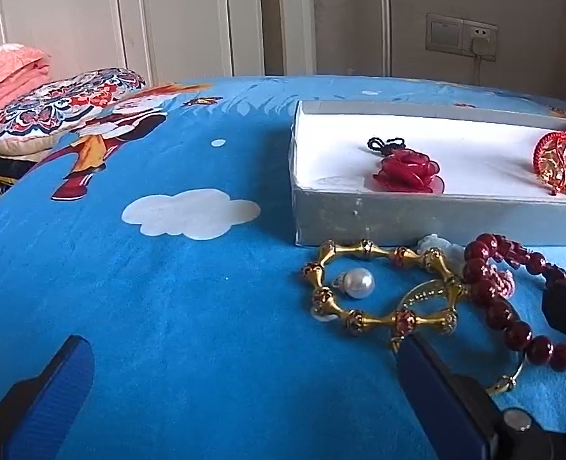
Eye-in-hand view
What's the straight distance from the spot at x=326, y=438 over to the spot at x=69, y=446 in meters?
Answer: Roughly 0.090 m
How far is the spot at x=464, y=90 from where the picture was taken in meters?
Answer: Roughly 0.509 m
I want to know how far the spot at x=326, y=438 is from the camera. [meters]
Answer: Roughly 0.117 m
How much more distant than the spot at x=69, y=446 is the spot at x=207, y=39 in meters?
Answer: Roughly 0.767 m
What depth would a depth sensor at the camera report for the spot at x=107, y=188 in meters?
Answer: Roughly 0.274 m
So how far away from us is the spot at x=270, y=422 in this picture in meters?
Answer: Roughly 0.123 m
